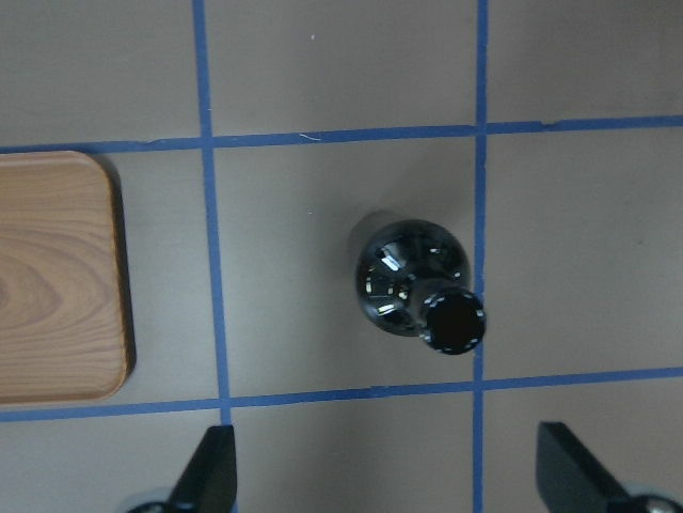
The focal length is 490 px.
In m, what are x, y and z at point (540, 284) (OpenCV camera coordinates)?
(0.183, 0.024, 0.464)

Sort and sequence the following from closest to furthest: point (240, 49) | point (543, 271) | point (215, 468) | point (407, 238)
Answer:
point (215, 468), point (407, 238), point (240, 49), point (543, 271)

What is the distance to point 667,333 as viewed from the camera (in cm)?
47.6

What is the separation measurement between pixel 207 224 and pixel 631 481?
48.7 cm

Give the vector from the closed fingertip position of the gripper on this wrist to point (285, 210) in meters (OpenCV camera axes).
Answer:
(-0.066, -0.101, 0.285)

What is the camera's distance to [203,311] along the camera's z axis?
45.6 centimetres

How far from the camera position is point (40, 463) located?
18.51 inches

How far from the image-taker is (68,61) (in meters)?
0.421

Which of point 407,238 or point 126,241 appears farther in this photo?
point 126,241

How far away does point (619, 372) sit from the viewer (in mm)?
480

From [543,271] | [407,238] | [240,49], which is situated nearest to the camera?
[407,238]

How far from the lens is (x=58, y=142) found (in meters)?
0.430

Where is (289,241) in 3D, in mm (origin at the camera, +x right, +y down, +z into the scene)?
(-50, -16, 450)

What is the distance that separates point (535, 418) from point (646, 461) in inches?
4.96

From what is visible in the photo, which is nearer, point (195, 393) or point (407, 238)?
point (407, 238)

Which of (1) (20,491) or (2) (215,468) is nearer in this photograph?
(2) (215,468)

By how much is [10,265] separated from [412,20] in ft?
1.363

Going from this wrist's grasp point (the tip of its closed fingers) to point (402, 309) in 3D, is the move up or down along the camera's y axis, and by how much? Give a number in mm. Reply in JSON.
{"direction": "up", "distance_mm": 28}

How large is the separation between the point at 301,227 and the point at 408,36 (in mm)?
189

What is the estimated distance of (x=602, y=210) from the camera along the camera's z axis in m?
0.456

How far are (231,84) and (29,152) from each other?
0.185m

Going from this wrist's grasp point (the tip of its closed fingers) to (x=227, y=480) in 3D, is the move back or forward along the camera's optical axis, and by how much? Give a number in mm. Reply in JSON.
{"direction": "back", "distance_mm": 22}

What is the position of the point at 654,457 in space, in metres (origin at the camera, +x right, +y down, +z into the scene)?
(0.311, 0.199, 0.494)

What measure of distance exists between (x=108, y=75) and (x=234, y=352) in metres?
0.266

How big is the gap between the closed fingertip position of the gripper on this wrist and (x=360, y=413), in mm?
328

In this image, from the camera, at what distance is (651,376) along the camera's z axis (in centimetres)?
48.2

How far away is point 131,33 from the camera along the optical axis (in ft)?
1.376
